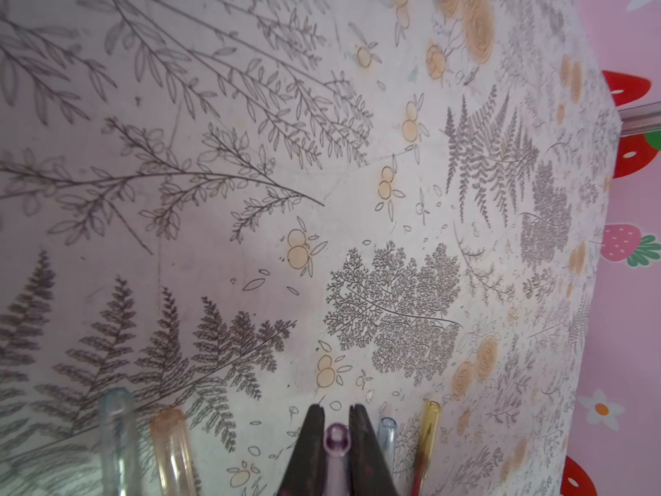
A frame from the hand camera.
Q: Which one is farther, camera-wise: pixel 362,394 or pixel 250,187?
A: pixel 362,394
Q: Estimate how far from the lens pixel 484,145 is. Use centimeters.
A: 20.3 centimetres
Q: hey which is further back, pixel 541,245 or pixel 441,427
A: pixel 541,245
Q: Distance between pixel 502,24 and pixel 436,416 please
Use centimeters.
A: 26.7 centimetres
Q: how far away is pixel 502,24 from the camera in this shot
Use centimeters.
A: 20.3 centimetres
Q: In this image, is pixel 436,416 over 40 centimetres away from the camera? Answer yes or no.
A: no
